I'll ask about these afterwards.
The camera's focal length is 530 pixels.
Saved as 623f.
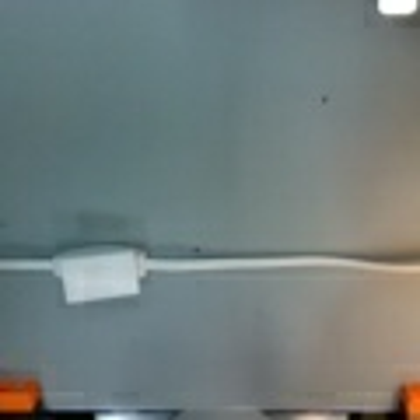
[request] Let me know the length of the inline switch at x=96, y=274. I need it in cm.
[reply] 5.0 centimeters
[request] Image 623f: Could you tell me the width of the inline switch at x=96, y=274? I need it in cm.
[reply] 3.3 centimeters
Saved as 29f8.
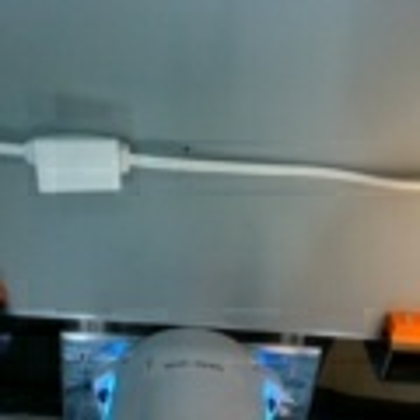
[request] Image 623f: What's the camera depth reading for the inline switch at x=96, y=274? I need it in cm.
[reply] 32.5 centimeters
